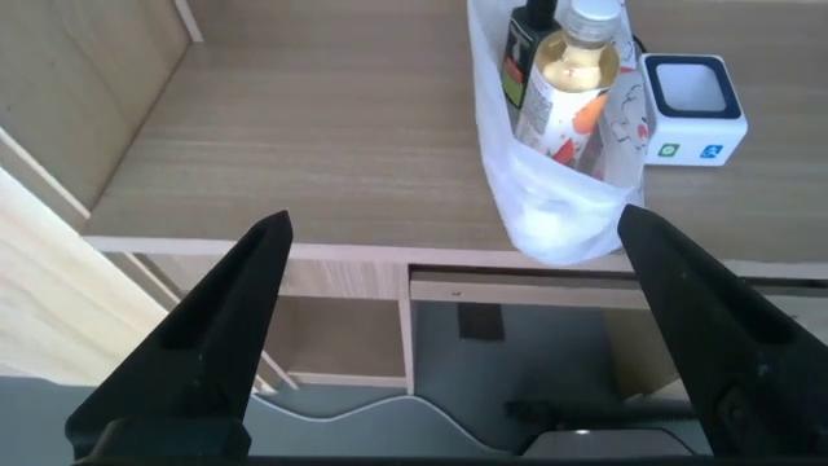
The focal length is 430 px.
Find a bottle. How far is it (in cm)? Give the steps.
Position in the image: (573, 73)
Endpoints: (534, 59), (607, 89)
Size in pixels = sqrt((607 - 534)^2 + (89 - 59)^2) = 79 px
Real size: about 6.5 cm
Distance = focal length * real size / size in pixels = 430 * 6.5 / 79 = 35.4 cm
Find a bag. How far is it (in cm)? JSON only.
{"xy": [562, 205], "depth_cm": 32.4}
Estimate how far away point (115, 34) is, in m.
0.461
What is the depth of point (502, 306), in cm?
115.0
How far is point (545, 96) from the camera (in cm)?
36.3
